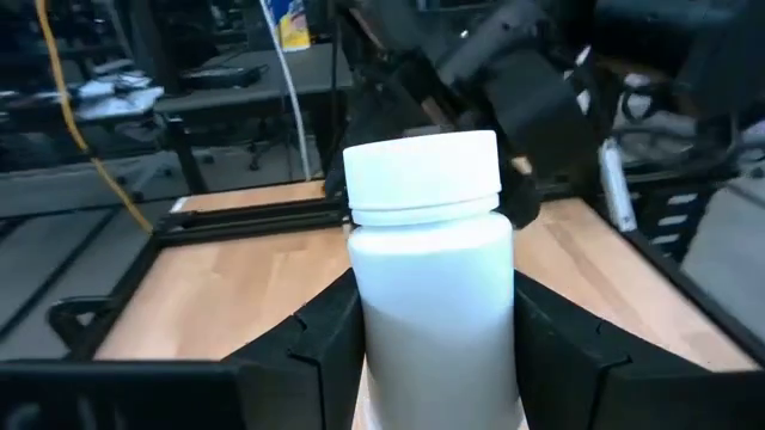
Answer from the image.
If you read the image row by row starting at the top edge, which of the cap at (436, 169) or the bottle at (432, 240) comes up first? the cap
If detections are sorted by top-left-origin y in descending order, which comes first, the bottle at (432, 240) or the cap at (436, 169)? the bottle
